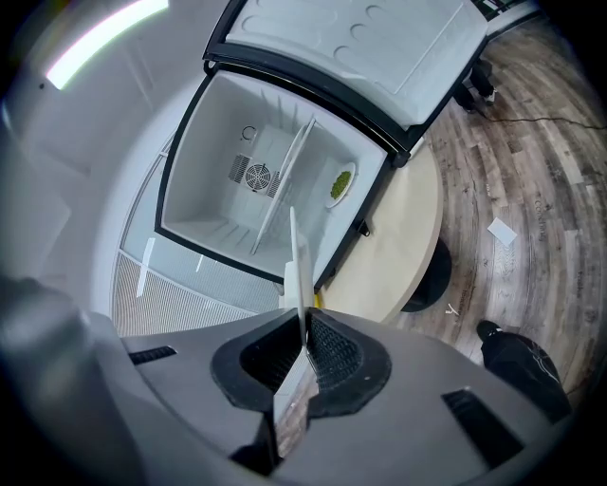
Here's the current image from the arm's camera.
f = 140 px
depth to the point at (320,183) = 46.9 centimeters
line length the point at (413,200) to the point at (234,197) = 50.4 centimeters
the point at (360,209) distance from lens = 31.0 centimeters
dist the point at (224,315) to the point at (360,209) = 152.4 centimeters
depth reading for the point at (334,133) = 28.5 centimeters
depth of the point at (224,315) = 121.0 centimeters
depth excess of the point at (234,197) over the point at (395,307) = 25.9 centimeters
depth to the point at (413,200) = 22.6 centimeters
